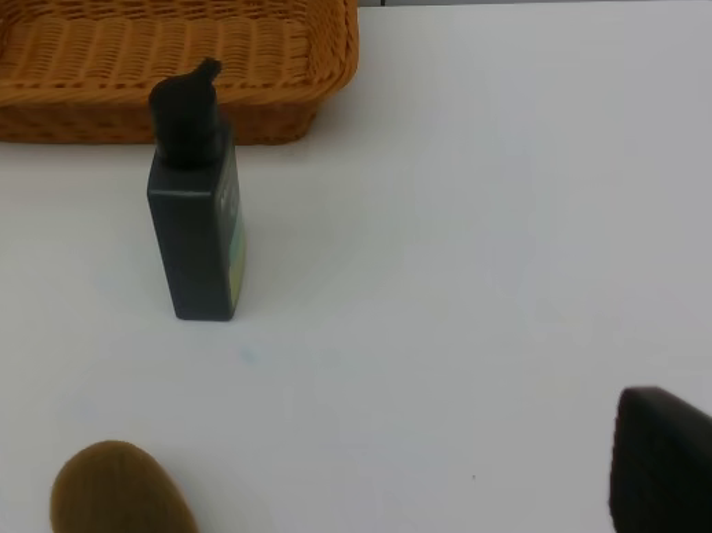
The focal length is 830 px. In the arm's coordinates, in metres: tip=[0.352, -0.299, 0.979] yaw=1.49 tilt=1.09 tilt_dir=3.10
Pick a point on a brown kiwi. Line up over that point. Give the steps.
Brown kiwi: at (124, 497)
Going straight down, the gripper lands: below the image
Offset right in the image ≈ -0.083 m
Offset up in the image ≈ 0.088 m
Image right, in the arm's axes = (cos(yaw), sin(yaw)) = (cos(1.49), sin(1.49)) = (0.081, 0.997)
Image up, in the arm's axes = (-sin(yaw), cos(yaw)) = (-0.997, 0.081)
Move = offset right × image right + offset up × image up = -0.083 × (0.081, 0.997) + 0.088 × (-0.997, 0.081) = (-0.094, -0.076) m
Goal = tip + move = (0.352, -0.299) + (-0.094, -0.076) = (0.258, -0.375) m
Length of the move = √((-0.094)² + (-0.076)²) = 0.121 m
Lined up before the move (within 0.02 m)? 0.121 ≥ 0.02, so no
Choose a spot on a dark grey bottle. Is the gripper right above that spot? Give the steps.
Dark grey bottle: at (197, 212)
Going straight down, the gripper lands: below the image
Offset right in the image ≈ -0.050 m
Offset up in the image ≈ 0.201 m
Image right, in the arm's axes = (cos(yaw), sin(yaw)) = (cos(1.49), sin(1.49)) = (0.081, 0.997)
Image up, in the arm's axes = (-sin(yaw), cos(yaw)) = (-0.997, 0.081)
Move = offset right × image right + offset up × image up = -0.050 × (0.081, 0.997) + 0.201 × (-0.997, 0.081) = (-0.204, -0.034) m
Goal = tip + move = (0.352, -0.299) + (-0.204, -0.034) = (0.148, -0.333) m
Length of the move = √((-0.204)² + (-0.034)²) = 0.207 m
Lined up (within 0.02 m)? 0.207 ≥ 0.02, so no
